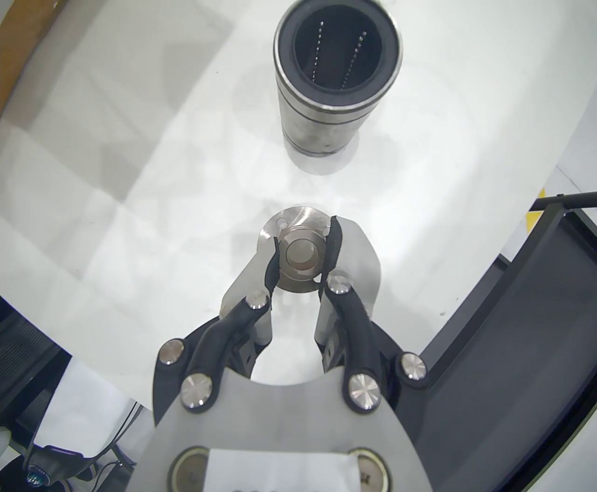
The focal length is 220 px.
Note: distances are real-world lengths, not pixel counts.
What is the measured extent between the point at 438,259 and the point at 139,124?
0.790 feet

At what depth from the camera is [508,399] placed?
37.1cm

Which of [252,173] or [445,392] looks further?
[445,392]

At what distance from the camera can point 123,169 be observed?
155 mm

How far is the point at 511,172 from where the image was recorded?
154 mm

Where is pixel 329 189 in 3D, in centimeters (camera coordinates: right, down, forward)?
(2.5, -3.3, 15.6)

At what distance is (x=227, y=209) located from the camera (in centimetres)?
15.8

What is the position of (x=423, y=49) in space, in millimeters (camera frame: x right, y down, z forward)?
(91, -133, 145)

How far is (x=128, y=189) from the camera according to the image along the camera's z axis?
0.157m

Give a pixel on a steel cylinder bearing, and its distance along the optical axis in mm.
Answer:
(333, 75), 120 mm

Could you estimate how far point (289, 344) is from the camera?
0.555 ft

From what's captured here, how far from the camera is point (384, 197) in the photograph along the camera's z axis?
15.7cm

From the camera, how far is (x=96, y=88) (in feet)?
0.488

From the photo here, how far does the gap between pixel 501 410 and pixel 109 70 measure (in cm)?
73.2

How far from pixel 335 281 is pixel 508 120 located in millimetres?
188

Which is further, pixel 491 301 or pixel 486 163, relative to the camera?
pixel 491 301

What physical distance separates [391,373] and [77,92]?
259mm

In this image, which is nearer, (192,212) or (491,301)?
(192,212)
